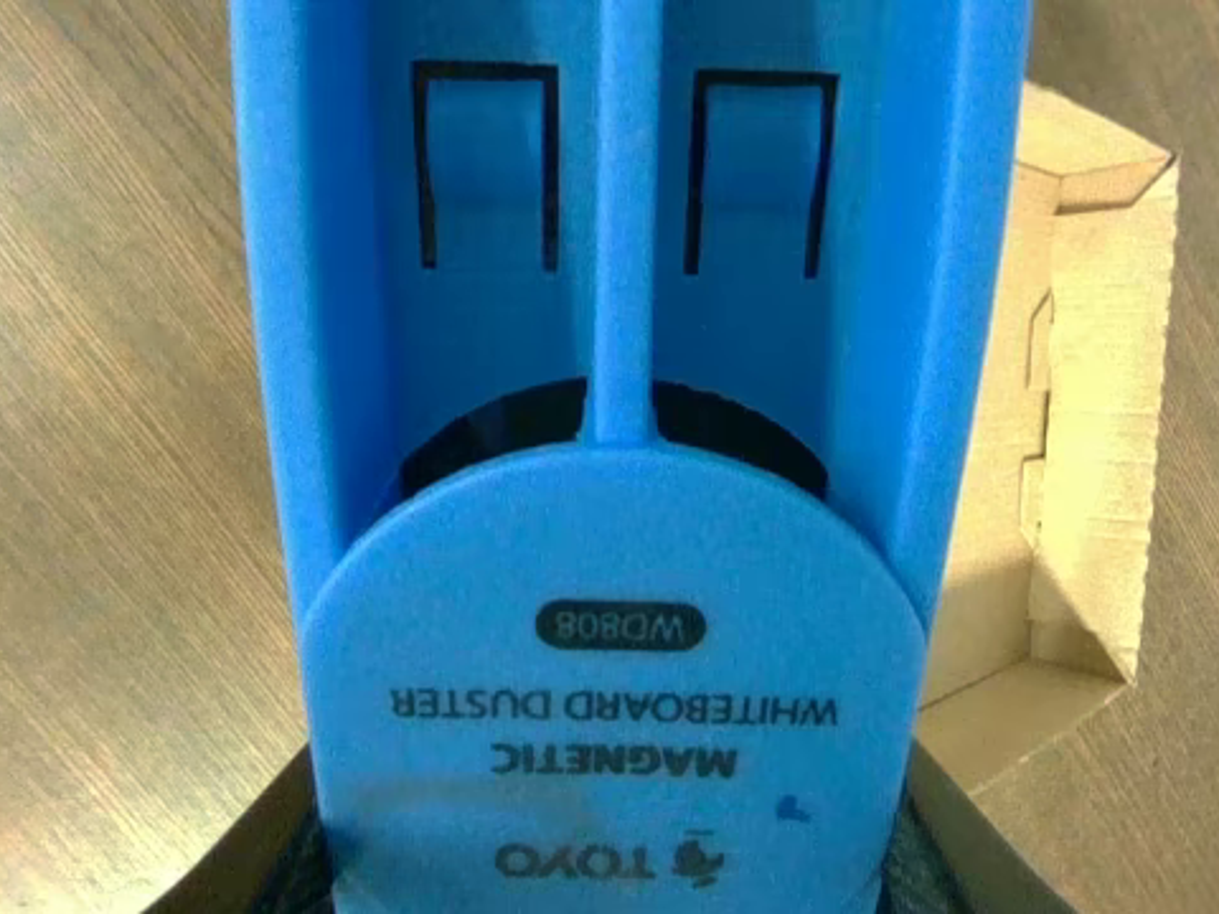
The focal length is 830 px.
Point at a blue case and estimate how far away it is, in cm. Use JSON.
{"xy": [626, 214], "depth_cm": 6.0}
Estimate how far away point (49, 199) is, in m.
0.296
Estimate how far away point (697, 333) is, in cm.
7.3
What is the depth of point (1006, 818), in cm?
38.1
